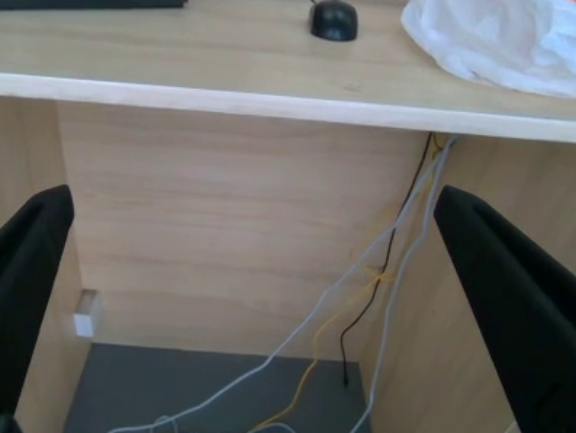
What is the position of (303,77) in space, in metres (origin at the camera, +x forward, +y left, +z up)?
(0.416, -0.012, 0.119)

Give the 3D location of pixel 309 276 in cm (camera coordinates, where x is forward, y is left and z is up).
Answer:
(109.7, -4.3, -13.9)

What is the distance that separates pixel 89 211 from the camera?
945 mm

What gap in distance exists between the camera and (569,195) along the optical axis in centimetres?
62.1

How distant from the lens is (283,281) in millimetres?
1101

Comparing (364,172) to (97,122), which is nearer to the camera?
(97,122)

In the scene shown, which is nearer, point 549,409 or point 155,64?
point 549,409

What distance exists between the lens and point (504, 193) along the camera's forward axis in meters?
0.74

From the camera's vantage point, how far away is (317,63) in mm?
448

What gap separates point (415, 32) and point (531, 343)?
45.3cm

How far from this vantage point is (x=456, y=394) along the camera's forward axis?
83.0cm

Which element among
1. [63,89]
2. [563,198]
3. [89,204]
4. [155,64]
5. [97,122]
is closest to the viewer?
[63,89]

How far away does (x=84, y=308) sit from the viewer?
40.78 inches

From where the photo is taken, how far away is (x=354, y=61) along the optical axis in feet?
1.52

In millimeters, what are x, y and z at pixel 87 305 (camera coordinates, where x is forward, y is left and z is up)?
(1046, 467, -209)

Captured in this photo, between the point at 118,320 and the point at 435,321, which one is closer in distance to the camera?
the point at 435,321

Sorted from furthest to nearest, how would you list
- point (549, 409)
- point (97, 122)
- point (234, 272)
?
point (234, 272) → point (97, 122) → point (549, 409)

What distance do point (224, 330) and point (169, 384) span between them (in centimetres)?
18.8

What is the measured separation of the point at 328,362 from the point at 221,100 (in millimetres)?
993

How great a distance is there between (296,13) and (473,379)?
0.61m

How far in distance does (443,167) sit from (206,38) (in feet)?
1.89

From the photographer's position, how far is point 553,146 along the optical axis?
0.65 m

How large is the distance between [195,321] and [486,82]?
3.007ft
